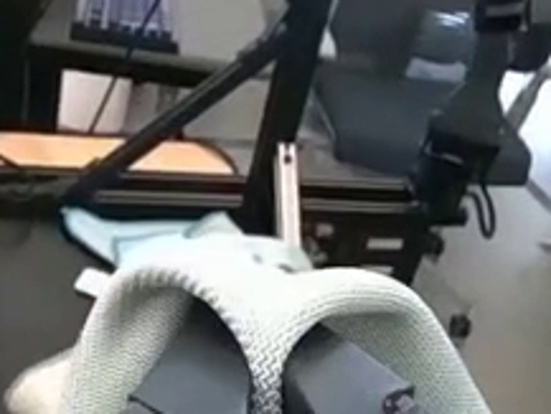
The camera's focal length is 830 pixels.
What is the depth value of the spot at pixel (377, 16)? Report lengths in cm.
It's about 221.9 centimeters away.
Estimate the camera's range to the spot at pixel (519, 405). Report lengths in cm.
203.5 centimeters or so.
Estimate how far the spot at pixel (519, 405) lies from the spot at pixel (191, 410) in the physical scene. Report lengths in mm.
Around 2094 millimeters, point to point.
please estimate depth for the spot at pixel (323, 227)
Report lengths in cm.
About 101.0 centimeters from the camera.
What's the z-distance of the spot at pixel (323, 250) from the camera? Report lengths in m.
It's 1.026 meters away.
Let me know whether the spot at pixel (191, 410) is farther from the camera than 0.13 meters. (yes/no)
No
